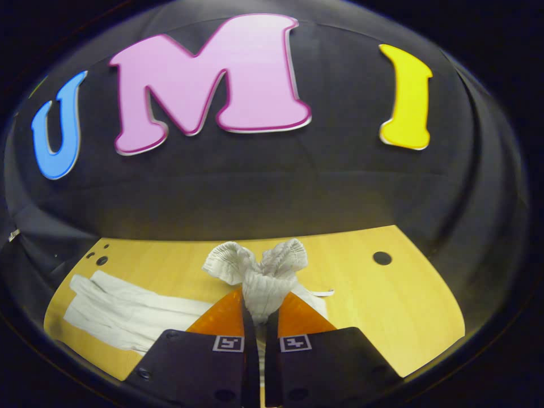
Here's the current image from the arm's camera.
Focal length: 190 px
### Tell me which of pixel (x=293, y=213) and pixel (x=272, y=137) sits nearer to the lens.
Pixel (x=272, y=137)

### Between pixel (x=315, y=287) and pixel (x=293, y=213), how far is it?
Roughly 25.7 cm

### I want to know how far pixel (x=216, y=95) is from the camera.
Roughly 31.9 cm

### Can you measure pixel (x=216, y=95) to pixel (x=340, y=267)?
Roughly 57.9 cm

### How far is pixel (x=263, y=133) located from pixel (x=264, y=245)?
Roughly 38.1 cm

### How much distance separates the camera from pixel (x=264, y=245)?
Roughly 57.1 cm

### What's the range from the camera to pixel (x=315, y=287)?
Roughly 39.1 cm

